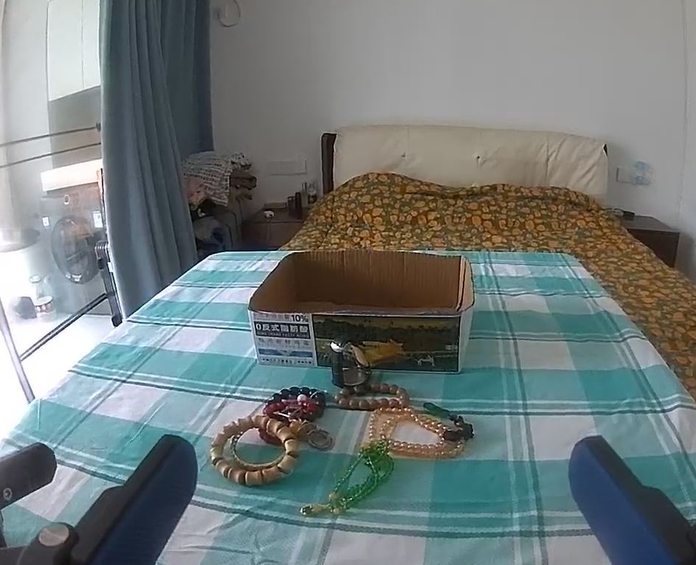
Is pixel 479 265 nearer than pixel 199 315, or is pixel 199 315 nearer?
pixel 199 315

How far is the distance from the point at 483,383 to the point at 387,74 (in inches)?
98.05

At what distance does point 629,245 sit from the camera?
1.927 m

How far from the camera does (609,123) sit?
7.949 feet

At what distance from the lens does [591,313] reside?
689 mm

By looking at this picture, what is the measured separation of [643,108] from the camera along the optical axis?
2.332m

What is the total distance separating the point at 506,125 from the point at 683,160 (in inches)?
51.19

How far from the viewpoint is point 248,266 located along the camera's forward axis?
3.299 feet

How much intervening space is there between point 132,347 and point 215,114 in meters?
2.616

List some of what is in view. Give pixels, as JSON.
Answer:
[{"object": "wooden bracelet", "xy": [257, 449]}]

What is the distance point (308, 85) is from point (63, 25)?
5.993ft

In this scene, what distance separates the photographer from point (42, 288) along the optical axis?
2669 millimetres

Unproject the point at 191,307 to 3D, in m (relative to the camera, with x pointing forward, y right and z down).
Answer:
(0.805, -0.290, 0.045)

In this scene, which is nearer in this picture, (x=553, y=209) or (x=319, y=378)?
(x=319, y=378)

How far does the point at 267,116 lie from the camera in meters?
2.828

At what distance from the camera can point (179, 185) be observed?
86.59 inches

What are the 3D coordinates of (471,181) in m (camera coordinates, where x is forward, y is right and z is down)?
(2.535, 0.716, -0.598)

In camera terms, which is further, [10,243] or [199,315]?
[10,243]
